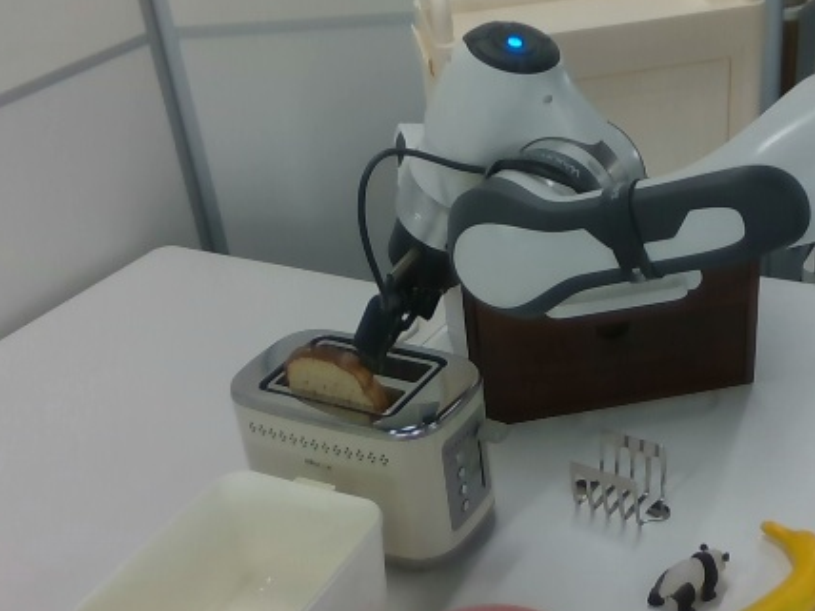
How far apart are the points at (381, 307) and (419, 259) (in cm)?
5.3
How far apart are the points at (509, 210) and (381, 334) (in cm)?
24.7
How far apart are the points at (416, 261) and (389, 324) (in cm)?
5.9
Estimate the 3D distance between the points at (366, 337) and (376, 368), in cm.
4.9
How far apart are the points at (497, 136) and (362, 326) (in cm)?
23.0
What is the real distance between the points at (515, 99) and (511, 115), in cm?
1.3
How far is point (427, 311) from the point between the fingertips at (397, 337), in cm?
4.4
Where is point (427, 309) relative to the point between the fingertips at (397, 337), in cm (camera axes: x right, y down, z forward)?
2.8, -2.8, 1.9
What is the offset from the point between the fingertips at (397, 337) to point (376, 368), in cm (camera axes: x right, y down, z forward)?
-1.6, 3.0, -3.9
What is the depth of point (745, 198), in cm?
70.5
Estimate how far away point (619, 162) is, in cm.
84.9
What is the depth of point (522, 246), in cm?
77.9
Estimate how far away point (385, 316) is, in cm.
98.0
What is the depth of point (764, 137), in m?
0.710
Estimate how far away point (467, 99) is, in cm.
83.4
